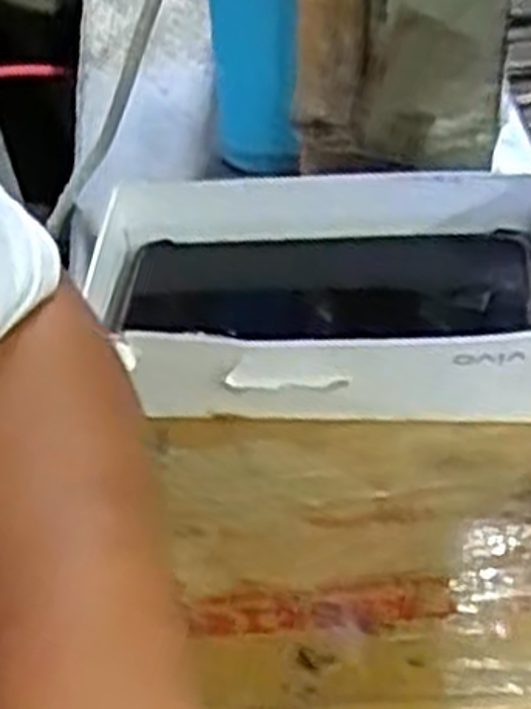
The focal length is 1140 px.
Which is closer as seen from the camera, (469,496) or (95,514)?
(95,514)

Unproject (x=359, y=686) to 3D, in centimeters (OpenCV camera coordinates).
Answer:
(3.1, 10.9, 37.1)

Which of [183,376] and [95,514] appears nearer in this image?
[95,514]

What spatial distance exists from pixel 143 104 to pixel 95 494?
40.1cm

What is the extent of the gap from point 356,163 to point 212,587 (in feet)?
0.64

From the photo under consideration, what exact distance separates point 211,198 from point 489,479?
16.8 centimetres

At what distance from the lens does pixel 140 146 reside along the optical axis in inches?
25.20

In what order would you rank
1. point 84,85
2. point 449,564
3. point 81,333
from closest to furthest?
point 81,333
point 449,564
point 84,85

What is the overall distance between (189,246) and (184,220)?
0.01m

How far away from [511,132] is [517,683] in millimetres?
337

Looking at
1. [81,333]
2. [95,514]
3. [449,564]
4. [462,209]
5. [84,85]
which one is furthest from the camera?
[84,85]

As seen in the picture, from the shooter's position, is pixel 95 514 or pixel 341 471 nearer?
pixel 95 514

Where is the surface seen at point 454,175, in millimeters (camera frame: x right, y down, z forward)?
(77, -73, 500)

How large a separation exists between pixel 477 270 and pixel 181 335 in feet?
0.51

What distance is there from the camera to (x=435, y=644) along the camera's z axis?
0.38m

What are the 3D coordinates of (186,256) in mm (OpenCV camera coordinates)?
(-36, -44, 522)

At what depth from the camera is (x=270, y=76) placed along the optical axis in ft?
1.80

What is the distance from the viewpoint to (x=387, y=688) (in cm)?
37.0

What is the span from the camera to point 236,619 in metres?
0.39

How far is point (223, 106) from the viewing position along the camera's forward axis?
593 millimetres

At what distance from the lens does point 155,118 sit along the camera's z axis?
2.122 ft

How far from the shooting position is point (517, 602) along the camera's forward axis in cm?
39.6

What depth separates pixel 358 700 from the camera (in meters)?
0.37
